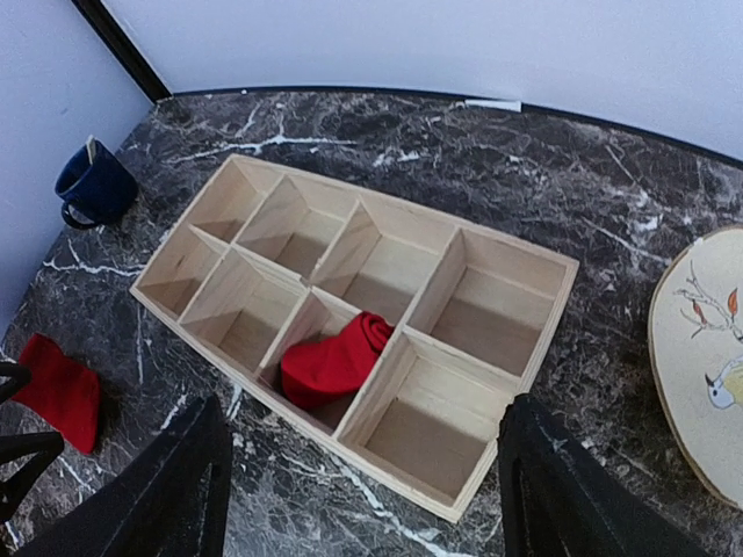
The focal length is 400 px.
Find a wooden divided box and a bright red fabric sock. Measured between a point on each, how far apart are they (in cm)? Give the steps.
Wooden divided box: at (439, 382), depth ≈ 25.1 cm
Bright red fabric sock: at (326, 370), depth ≈ 24.2 cm
Difference in the image plane ≈ 7.3 cm
Depth difference = 25.1 - 24.2 = 0.9 cm
Total distance = √(difference in the image plane² + depth difference²) = √(7.3² + 0.9²) = 7.4 cm
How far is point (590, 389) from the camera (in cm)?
22.0
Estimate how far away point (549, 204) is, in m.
0.289
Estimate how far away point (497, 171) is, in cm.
31.9
